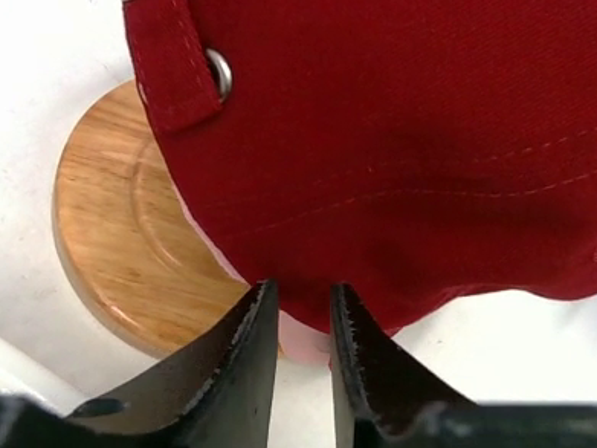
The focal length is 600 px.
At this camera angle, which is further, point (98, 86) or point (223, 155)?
point (98, 86)

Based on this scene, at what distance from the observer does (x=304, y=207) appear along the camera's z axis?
0.13 meters

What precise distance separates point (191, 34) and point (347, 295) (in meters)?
0.06

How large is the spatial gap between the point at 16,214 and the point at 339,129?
7.64 inches

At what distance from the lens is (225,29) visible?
0.12 meters

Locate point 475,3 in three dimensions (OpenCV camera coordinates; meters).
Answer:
(0.031, -0.039, 0.105)

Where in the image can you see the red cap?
[452, 64]

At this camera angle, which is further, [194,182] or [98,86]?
[98,86]

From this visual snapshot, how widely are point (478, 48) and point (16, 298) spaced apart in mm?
216

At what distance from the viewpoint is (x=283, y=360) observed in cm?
29.0

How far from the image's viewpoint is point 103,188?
0.868 ft

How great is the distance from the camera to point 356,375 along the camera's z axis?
0.09 meters

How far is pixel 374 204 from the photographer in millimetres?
133

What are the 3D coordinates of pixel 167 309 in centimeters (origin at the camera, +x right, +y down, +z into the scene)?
(-5.5, 3.6, 25.6)

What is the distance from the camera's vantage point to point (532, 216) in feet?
0.42

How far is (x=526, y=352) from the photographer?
35.7 cm

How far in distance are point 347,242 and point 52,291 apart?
16.6 cm

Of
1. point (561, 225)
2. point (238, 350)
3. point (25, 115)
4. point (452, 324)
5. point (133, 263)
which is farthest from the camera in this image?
point (452, 324)
